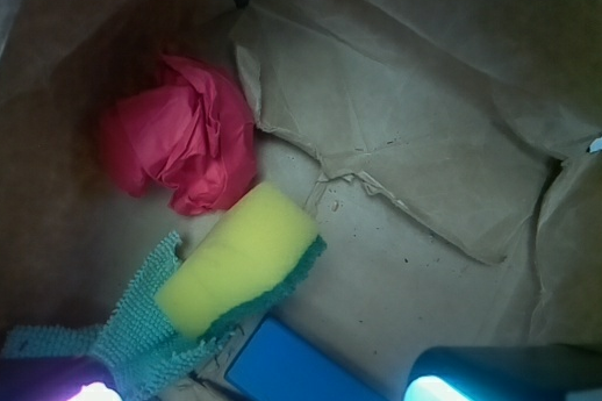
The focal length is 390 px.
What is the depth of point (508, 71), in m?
0.129
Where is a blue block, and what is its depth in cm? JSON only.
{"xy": [307, 388], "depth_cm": 14.2}
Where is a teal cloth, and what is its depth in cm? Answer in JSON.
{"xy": [136, 342], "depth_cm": 13.4}
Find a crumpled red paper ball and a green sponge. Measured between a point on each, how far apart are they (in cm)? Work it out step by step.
Crumpled red paper ball: at (183, 135), depth ~ 11.4 cm
Green sponge: at (241, 259), depth ~ 11.1 cm
Difference across the image ~ 4.1 cm
Depth difference = 11.4 - 11.1 = 0.3 cm
Total distance = sqrt(difference across the image**2 + depth difference**2) = sqrt(4.1**2 + 0.3**2) = 4.1 cm
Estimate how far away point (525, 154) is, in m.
0.158
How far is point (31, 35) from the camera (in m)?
0.091
